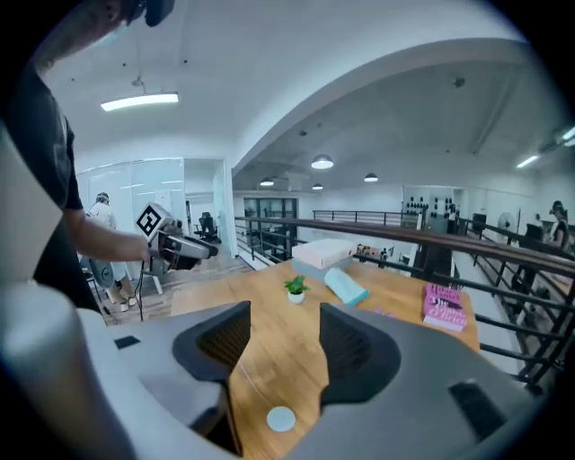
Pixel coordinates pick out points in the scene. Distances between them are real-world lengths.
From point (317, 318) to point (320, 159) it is 308 centimetres.
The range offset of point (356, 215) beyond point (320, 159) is 342 centimetres.
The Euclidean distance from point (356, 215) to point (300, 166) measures 355 centimetres.
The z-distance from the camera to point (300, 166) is 596 centimetres.
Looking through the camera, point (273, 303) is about 50 centimetres away.
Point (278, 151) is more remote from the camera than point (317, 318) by 403 centimetres.
